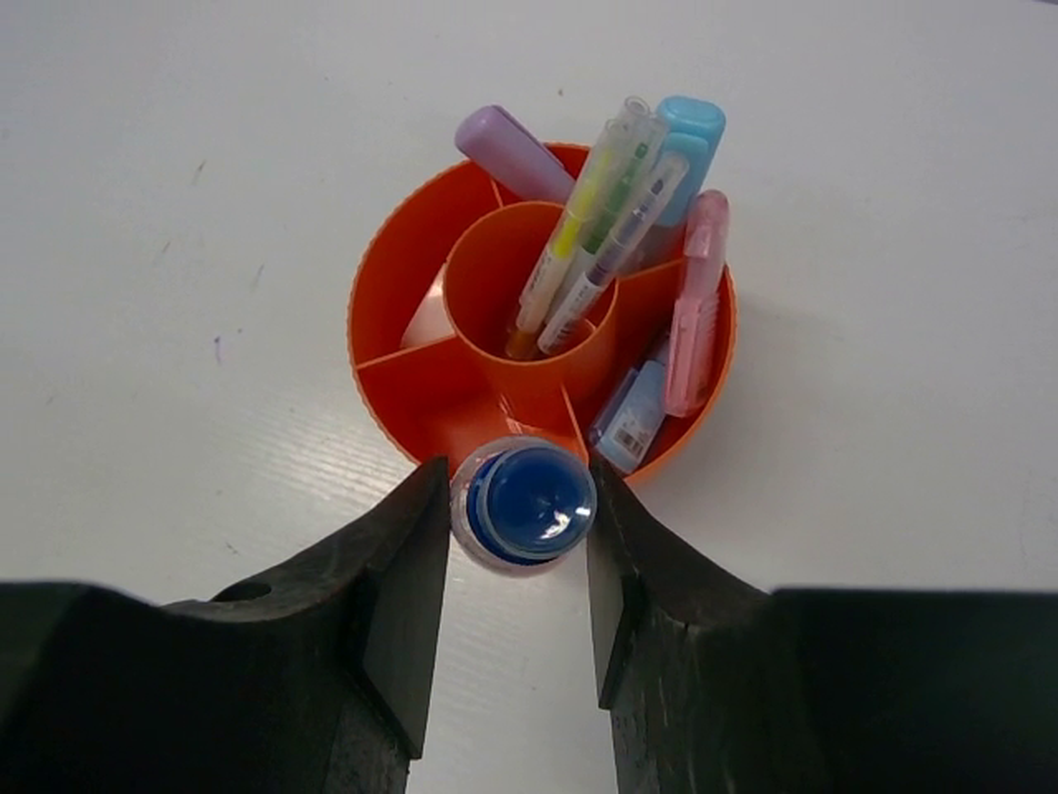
**Question:** In this image, which is closer: the organizer located at column 450, row 396 or the pink highlighter located at column 691, row 334?
**Answer:** The pink highlighter is nearer the lens.

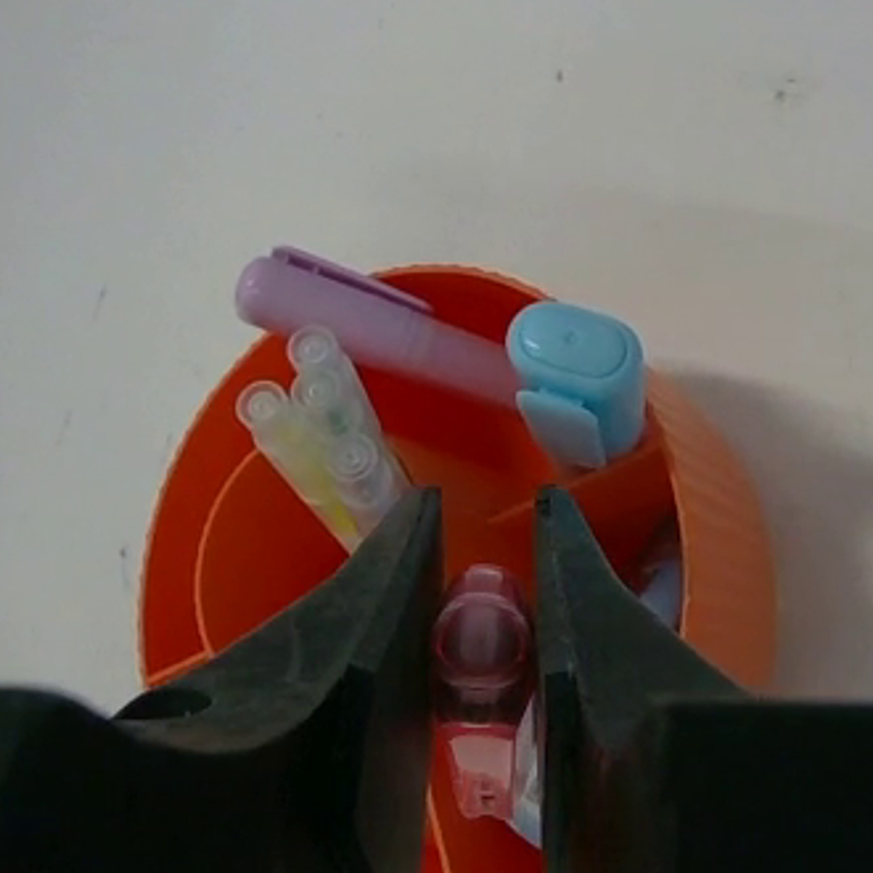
**Question:** In this image, which is closer: the pink highlighter located at column 289, row 289 or the blue highlighter located at column 578, row 361?
**Answer:** The blue highlighter is nearer the lens.

